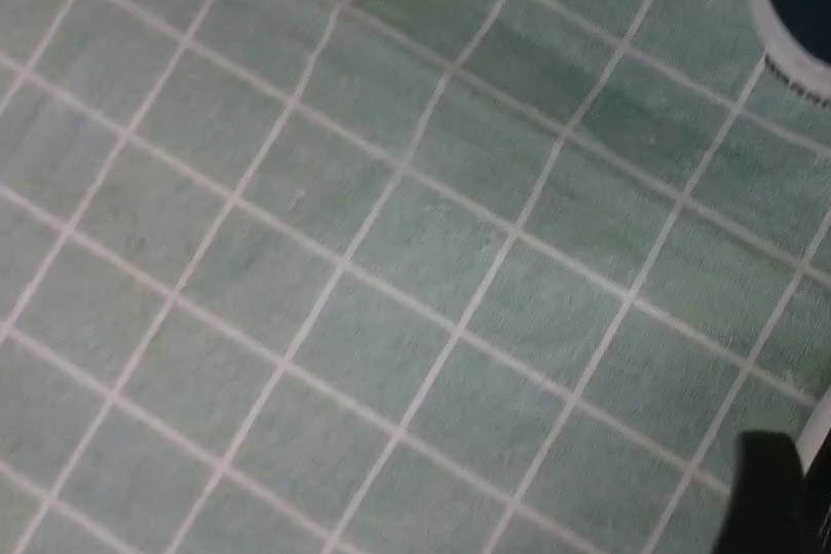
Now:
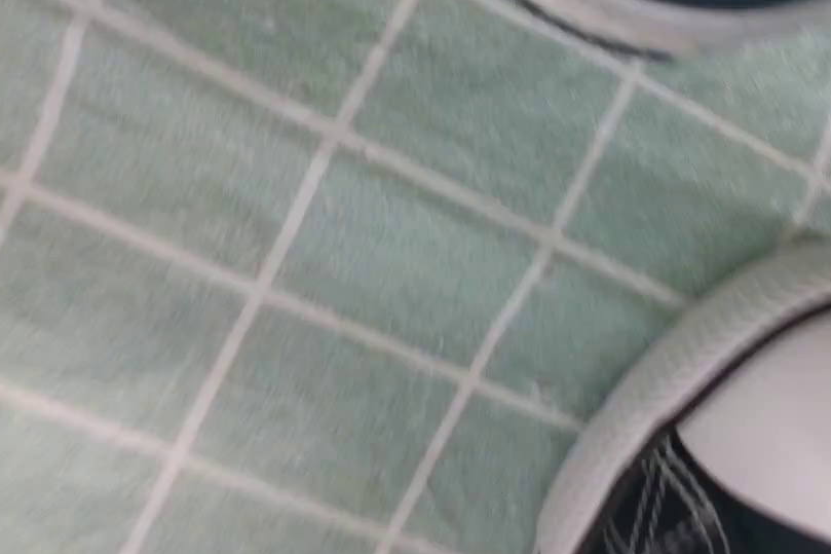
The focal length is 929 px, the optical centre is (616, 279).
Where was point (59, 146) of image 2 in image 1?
[540, 204]
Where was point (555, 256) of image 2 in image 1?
[804, 278]
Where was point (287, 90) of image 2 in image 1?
[656, 176]
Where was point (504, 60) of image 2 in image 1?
[778, 159]
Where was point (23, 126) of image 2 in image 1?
[524, 193]
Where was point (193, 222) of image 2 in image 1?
[602, 247]
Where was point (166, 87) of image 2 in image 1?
[595, 174]
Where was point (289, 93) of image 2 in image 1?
[657, 177]
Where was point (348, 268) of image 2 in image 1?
[683, 277]
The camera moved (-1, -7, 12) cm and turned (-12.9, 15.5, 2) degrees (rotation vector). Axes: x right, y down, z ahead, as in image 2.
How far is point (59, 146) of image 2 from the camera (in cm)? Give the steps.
In image 1: (540, 204)
Lens distortion: small
Corrected for the turn = (540, 204) rotated by (12.9, -15.5, -2) degrees = (257, -20)
Shift in x = 257 - 59 = 198 px
Pixels from centre = 257 - 616 = -359 px
Depth = (focal length × move right - pixels from centre × move ahead) / shift = (929 × (-1) - (-359) × 12) / 198 = (-929 - (-4308)) / 198 = 3379 / 198 = 17.1 cm
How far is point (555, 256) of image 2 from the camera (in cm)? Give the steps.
In image 1: (804, 278)
Lens distortion: small
Corrected for the turn = (804, 278) rotated by (12.9, -15.5, -2) degrees = (547, 64)
Shift in y = 64 - 256 = -192 px
Pixels from centre = 64 - 279 = -215 px
Depth = (focal length × move down - pixels from centre × move ahead) / shift = (929 × (-7) - (-215) × 12) / (-192) = (-6503 - (-2580)) / (-192) = -3923 / (-192) = 20.4 cm
